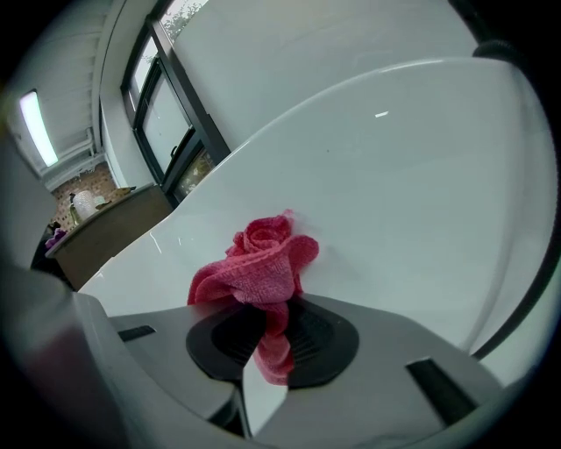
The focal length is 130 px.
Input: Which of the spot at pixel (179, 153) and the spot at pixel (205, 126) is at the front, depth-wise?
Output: the spot at pixel (205, 126)
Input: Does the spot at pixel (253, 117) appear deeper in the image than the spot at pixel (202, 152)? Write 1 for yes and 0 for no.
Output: 0
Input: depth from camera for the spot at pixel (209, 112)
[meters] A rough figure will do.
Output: 0.55 m
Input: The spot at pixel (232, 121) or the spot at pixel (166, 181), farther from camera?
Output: the spot at pixel (166, 181)
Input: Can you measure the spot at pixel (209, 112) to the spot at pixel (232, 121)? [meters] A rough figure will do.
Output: 0.18 m
